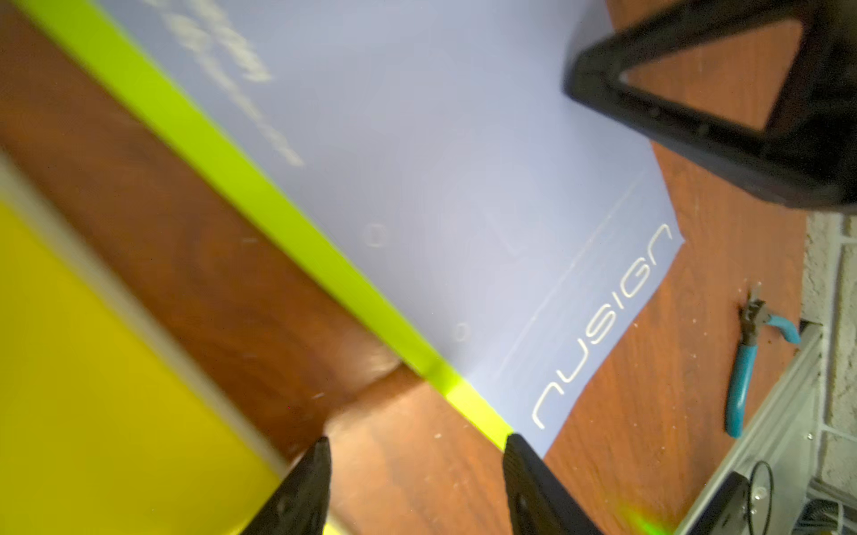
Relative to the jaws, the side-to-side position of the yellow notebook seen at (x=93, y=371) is 8 centimeters left.
